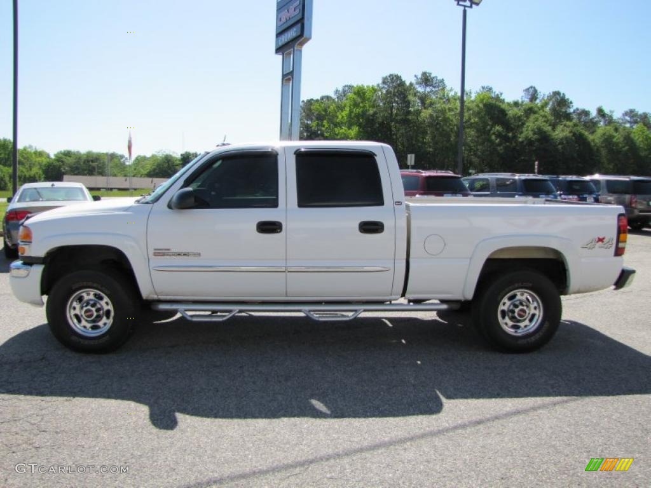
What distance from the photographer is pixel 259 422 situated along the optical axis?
12.3 ft

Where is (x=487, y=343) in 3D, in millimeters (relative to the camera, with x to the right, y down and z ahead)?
(1679, 1029, 5398)

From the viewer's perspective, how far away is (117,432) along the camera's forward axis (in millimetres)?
3586

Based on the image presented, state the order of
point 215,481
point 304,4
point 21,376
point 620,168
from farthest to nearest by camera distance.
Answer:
1. point 620,168
2. point 304,4
3. point 21,376
4. point 215,481

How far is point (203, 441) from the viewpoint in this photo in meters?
3.47

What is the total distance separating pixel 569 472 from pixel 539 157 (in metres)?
65.3

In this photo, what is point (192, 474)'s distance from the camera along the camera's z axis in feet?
10.1

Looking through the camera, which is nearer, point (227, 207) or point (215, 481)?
point (215, 481)

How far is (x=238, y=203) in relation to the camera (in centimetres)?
509

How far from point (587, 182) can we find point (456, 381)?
16.7 metres

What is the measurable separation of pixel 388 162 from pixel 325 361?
80.8 inches

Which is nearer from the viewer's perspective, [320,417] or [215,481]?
[215,481]

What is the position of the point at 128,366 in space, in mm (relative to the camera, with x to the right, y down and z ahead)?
(-1819, 1132, 4828)

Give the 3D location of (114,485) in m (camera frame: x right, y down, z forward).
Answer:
(-1.19, 1.37, 2.96)

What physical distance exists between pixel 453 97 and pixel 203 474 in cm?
7160

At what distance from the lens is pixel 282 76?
17.8m

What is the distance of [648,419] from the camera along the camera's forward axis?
388 cm

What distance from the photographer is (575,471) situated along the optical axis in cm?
315

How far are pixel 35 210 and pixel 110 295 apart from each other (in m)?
6.28

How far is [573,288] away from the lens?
17.4ft

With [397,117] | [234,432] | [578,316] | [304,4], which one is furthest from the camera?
[397,117]

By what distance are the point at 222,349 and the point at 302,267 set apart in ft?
4.07

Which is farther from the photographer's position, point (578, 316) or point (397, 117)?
point (397, 117)
